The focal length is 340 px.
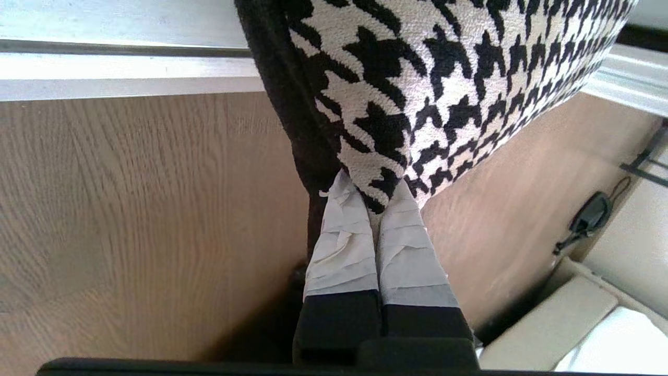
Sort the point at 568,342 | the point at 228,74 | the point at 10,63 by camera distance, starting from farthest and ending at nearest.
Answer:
the point at 568,342 > the point at 228,74 > the point at 10,63

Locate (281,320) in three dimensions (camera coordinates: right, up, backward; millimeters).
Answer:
(-94, -223, -589)

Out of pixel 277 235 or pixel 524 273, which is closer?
pixel 277 235

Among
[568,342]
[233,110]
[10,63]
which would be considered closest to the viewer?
[10,63]

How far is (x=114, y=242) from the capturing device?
0.34 meters

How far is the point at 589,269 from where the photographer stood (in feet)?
5.96

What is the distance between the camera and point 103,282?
35.5 cm

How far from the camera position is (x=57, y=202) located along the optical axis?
0.965 feet

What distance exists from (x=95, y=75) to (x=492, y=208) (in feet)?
3.24

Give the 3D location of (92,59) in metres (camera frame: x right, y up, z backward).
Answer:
(-0.153, 0.084, -0.211)

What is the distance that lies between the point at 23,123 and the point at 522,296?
2250 millimetres

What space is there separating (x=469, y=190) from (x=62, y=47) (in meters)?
0.79

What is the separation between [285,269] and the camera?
0.53m

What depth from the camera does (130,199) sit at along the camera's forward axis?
0.33 m

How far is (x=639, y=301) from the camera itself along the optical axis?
5.619 feet

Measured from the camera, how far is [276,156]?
0.42 meters

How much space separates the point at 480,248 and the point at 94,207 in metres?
1.05

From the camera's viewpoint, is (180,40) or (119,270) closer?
(180,40)

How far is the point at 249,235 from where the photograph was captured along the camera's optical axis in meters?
0.45

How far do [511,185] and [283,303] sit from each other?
761mm

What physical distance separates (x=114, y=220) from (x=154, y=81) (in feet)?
0.55

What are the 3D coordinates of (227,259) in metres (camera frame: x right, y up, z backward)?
(-0.142, -0.087, -0.447)

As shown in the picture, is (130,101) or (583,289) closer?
(130,101)
